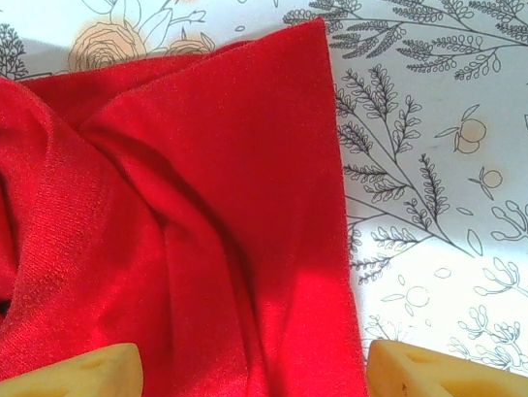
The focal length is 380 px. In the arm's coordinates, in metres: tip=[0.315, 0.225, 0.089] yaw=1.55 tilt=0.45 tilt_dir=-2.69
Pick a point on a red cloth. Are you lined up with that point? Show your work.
Red cloth: at (148, 203)
Spot straight below the gripper: (281, 304)
Error right in the image ≈ -0.050 m
Error up in the image ≈ 0.039 m
Image right, in the arm's axes = (cos(yaw), sin(yaw)) = (cos(1.55), sin(1.55)) = (0.021, 1.000)
Image up, in the arm's axes = (-sin(yaw), cos(yaw)) = (-1.000, 0.021)
Move = error right × image right + error up × image up = -0.050 × (0.021, 1.000) + 0.039 × (-1.000, 0.021) = (-0.040, -0.049) m
Goal = tip + move = (0.315, 0.225) + (-0.040, -0.049) = (0.275, 0.176) m
Distance to move = √((-0.040)² + (-0.049)²) = 0.063 m
Lined up (within 0.02 m)? 0.063 ≥ 0.02, so no
